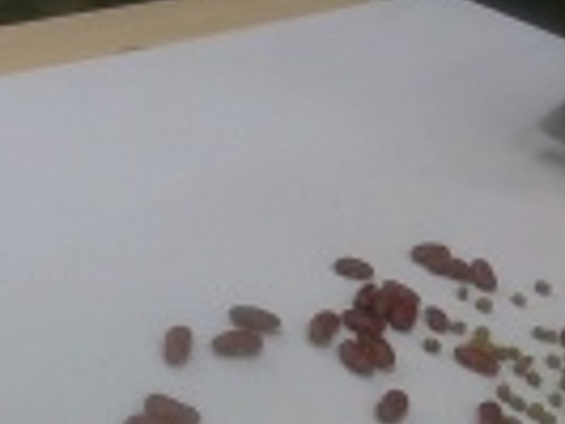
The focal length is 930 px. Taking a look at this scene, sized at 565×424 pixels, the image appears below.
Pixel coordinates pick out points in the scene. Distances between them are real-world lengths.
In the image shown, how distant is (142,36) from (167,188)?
0.223 metres

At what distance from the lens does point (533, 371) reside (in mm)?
307

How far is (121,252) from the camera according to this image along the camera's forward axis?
0.330 metres

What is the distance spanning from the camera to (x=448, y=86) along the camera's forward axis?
1.725 ft

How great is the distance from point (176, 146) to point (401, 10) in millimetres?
274

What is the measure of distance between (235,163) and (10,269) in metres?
0.125

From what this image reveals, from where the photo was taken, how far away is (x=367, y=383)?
0.290 m

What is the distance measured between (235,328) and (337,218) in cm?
9.1

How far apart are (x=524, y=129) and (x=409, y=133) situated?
0.226ft

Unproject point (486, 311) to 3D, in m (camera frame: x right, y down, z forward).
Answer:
(0.073, 0.037, 0.337)

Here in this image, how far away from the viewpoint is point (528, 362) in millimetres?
313

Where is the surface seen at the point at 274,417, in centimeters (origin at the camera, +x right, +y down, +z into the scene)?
(-0.3, 6.1, 26.9)

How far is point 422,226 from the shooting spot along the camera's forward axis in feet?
1.265

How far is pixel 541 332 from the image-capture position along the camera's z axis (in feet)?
1.077

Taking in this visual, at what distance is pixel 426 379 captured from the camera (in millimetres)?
297

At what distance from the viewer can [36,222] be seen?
1.103 feet

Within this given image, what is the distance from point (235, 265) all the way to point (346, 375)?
6.6 cm

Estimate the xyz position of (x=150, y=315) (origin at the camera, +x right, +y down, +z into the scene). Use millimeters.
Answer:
(-44, 35, 301)
